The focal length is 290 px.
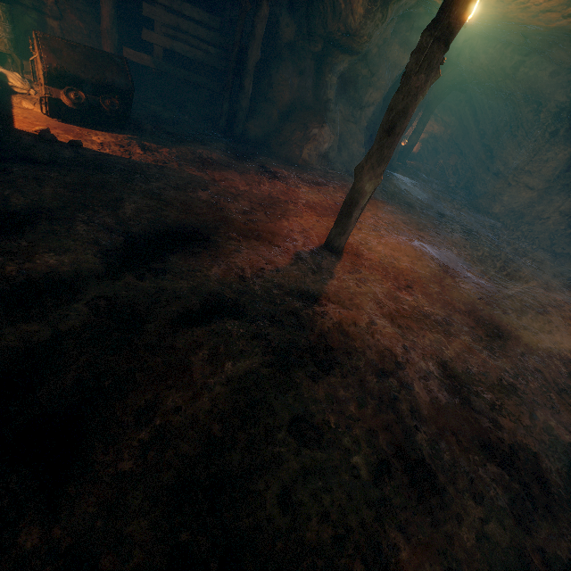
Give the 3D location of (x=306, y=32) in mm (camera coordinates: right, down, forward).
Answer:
(628, -7579, 8555)

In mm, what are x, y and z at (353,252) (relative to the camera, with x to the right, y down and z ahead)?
(1281, -611, 5359)

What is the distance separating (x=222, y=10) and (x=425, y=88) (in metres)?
7.93

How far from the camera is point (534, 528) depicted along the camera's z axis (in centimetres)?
240

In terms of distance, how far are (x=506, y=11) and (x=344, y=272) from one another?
6803 millimetres

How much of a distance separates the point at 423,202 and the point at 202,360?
33.9 feet

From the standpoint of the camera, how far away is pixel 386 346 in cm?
350

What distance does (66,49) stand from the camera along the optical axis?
5.28m

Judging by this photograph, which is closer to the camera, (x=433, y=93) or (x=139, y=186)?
(x=139, y=186)

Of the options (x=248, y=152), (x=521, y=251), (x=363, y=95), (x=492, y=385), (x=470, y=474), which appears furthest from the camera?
(x=363, y=95)

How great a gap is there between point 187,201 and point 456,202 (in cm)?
1237

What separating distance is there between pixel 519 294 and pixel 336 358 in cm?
557

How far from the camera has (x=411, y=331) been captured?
4.02 meters

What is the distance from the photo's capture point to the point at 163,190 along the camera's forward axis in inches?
185

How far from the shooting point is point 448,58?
1143 cm

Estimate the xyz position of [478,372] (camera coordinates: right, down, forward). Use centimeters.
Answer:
(253, 114, 373)

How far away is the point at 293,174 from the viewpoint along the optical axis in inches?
307

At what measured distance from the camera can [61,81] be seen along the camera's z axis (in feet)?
17.3

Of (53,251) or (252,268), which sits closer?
(53,251)

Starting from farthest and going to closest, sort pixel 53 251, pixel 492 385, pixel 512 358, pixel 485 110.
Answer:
pixel 485 110
pixel 512 358
pixel 492 385
pixel 53 251

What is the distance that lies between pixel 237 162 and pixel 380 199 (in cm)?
441

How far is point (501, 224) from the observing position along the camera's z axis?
1217 cm

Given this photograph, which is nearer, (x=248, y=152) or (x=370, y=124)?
(x=248, y=152)
